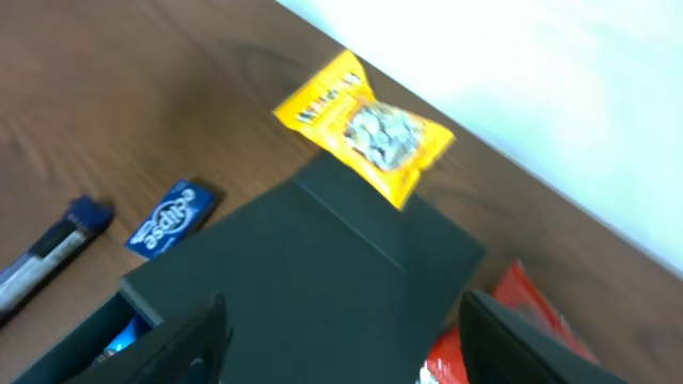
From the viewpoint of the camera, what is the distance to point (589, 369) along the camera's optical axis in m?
0.056

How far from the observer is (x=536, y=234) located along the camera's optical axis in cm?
36.7

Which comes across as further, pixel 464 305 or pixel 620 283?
pixel 620 283

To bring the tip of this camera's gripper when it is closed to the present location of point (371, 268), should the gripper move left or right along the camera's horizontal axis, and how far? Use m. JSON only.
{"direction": "right", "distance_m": 0.031}

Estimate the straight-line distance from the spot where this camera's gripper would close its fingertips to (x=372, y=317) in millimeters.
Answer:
202

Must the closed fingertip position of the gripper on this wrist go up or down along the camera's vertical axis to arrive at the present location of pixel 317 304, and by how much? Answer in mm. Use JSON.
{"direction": "down", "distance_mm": 54}

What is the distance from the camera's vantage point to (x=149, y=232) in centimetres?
29.9

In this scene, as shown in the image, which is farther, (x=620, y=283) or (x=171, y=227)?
(x=620, y=283)

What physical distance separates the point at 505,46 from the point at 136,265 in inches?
16.04

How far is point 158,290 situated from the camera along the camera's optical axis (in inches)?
9.04

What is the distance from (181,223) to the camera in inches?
12.05

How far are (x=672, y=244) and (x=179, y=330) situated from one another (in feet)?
1.607

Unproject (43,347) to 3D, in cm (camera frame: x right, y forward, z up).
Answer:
(-23.6, 27.4, -12.6)

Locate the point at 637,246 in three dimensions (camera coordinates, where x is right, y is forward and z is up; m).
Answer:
(0.326, 0.373, -0.062)

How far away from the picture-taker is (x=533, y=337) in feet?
0.213

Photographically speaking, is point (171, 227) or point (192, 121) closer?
point (171, 227)

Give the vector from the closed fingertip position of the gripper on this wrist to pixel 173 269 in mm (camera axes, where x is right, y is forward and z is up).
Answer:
(-116, 149, -21)

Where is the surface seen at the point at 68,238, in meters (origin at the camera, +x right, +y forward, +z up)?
(-0.227, 0.288, -0.040)

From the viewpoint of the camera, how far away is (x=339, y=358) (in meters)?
0.247

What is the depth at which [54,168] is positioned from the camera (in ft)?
1.114

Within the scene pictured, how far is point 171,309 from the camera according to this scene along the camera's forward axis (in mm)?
224

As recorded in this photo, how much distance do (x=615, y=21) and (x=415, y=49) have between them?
189 millimetres

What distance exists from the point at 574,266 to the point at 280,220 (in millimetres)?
305

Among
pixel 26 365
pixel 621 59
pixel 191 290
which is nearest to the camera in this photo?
pixel 191 290

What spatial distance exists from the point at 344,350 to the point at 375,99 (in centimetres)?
27.4

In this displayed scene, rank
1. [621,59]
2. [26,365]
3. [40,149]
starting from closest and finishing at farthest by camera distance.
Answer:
[26,365]
[621,59]
[40,149]

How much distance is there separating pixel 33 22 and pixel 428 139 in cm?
49.0
